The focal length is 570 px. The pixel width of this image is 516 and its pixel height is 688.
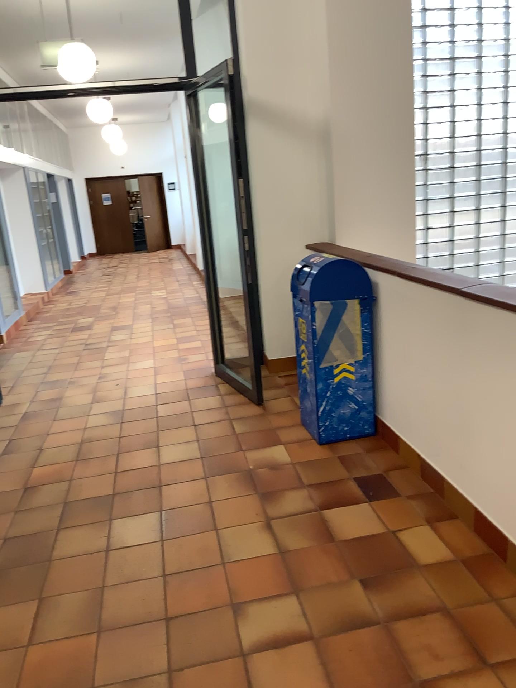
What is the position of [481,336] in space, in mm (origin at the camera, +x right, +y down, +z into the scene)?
(909, -2, 2318)

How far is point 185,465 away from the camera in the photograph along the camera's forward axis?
3.28m

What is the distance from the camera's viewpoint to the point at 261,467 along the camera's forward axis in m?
3.18

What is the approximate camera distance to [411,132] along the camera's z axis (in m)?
4.31

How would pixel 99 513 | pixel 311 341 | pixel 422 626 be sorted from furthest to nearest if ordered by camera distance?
pixel 311 341 > pixel 99 513 > pixel 422 626

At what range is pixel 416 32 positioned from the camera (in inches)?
163

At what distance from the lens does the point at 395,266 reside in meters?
3.06

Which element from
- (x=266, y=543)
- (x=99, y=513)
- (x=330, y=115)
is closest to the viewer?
(x=266, y=543)

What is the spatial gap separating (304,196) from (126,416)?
7.10 feet

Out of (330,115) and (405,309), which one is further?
(330,115)

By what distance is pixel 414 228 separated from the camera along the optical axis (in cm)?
447

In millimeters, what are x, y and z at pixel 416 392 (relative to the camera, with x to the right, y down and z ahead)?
(834, 292, 2986)

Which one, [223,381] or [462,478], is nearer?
[462,478]

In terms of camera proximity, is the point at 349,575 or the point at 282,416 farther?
the point at 282,416

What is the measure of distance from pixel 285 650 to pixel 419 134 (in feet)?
11.9

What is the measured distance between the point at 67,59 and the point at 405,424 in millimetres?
3596

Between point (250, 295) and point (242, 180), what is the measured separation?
784 millimetres

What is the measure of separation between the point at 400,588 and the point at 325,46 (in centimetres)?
372

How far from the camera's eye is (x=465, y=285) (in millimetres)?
2422

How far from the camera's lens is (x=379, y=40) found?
13.5 ft

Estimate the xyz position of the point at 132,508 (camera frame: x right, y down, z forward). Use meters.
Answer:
(-0.63, 0.86, 2.87)

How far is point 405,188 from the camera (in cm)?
441

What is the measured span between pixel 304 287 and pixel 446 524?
4.79ft
